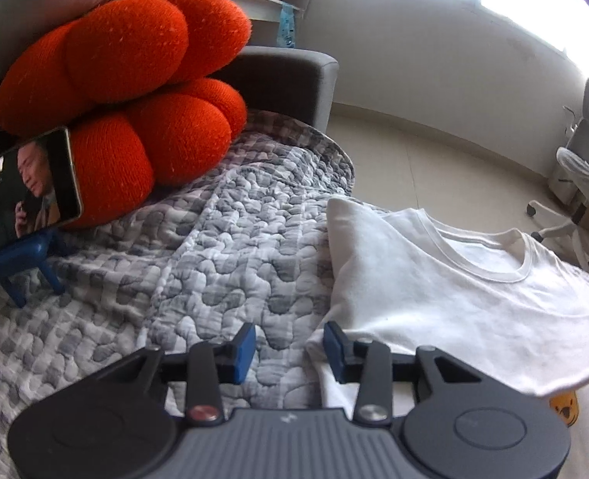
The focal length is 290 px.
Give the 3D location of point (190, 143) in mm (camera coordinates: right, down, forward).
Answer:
(-102, -97, 264)

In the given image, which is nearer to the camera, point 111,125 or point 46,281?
point 46,281

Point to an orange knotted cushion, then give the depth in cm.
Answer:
(134, 106), 25.7 cm

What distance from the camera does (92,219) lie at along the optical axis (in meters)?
0.220

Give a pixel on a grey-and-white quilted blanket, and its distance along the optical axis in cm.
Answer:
[222,252], 21.8 cm

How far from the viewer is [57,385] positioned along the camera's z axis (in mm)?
130

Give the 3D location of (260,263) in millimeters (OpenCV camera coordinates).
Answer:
(-24, 17, 205)

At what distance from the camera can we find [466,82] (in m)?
1.407

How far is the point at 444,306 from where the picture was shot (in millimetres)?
185

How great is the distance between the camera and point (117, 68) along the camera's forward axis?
0.587 feet

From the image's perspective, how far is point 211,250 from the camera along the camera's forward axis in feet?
0.712

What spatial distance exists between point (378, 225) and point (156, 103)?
0.256m

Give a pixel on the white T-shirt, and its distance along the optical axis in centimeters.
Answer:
[446, 290], 19.7 centimeters

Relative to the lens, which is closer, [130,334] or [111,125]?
[130,334]

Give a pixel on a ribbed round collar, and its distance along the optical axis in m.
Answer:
(523, 259), 0.247 m

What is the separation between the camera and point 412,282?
0.635 ft

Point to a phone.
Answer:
[26, 186]

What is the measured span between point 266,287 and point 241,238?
0.066 m

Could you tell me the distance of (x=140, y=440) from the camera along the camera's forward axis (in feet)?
0.138

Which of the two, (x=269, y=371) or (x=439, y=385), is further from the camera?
(x=269, y=371)

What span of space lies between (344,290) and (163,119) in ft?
0.788

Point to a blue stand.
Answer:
[22, 263]

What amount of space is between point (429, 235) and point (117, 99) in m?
0.327
